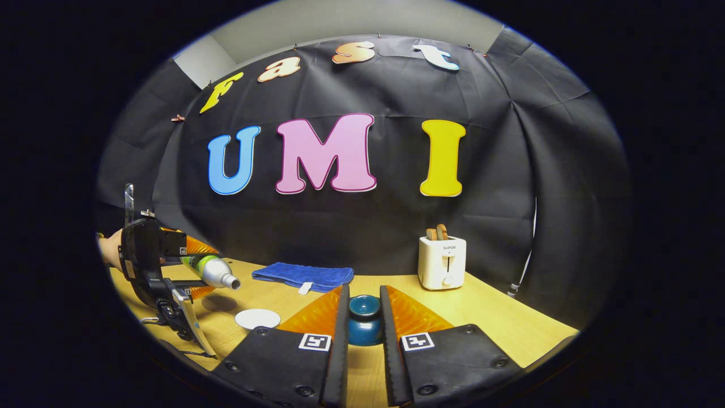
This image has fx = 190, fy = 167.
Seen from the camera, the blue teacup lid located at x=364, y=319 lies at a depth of 95mm.
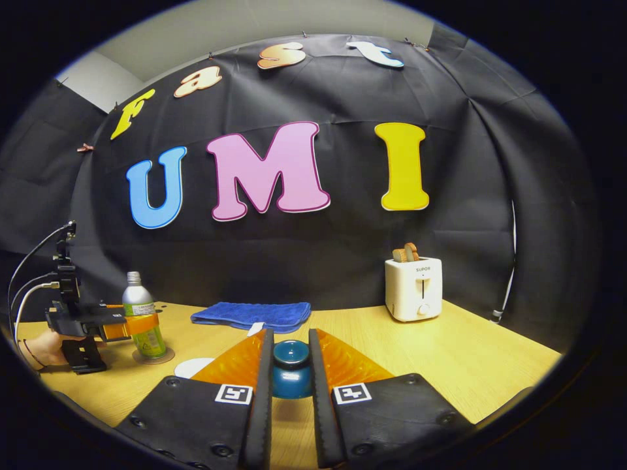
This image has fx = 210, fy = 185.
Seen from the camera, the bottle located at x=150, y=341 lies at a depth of 241mm.
